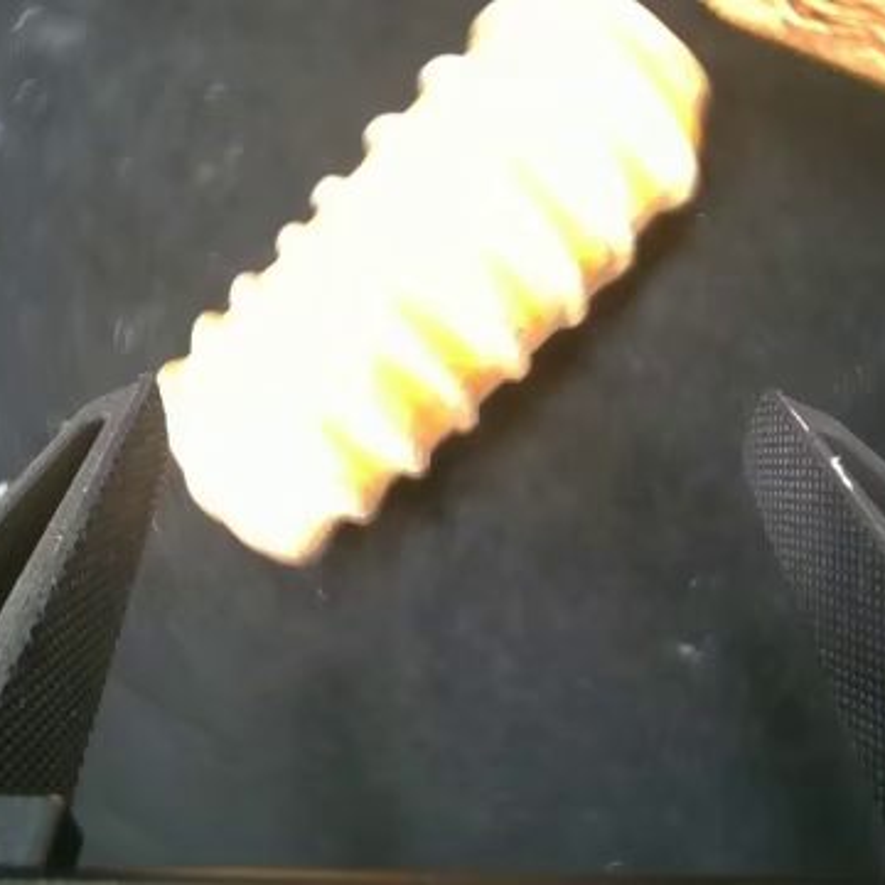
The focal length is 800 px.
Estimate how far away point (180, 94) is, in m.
0.22
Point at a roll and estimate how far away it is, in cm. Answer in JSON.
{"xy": [438, 271], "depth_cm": 16.7}
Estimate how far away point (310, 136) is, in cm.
20.9
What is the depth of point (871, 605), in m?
0.09
